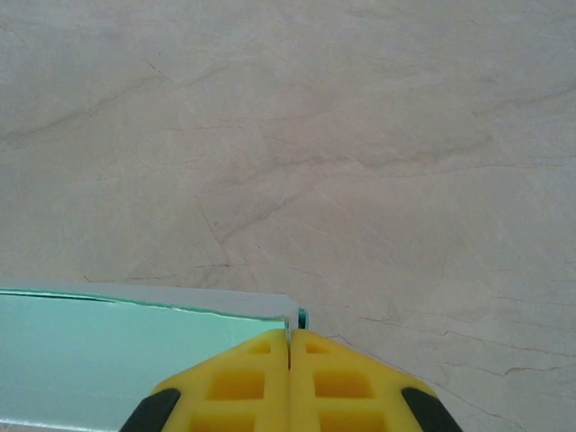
1. what is distance between the surface at [127, 88] and the surface at [527, 179]
Use cm. Number only.
31.9
2. Checking: how far is the surface at [527, 179] from my camera right now, in cm? Number only.
23.1
3. Report the depth value at the surface at [313, 55]. Use cm. Number only.
29.6
4. Which sits further from the lens, the surface at [127, 88] or the surface at [350, 305]?
surface at [127, 88]
5. How far away does the surface at [66, 22] sit from the point where this was shot, in cm? Number only.
35.2
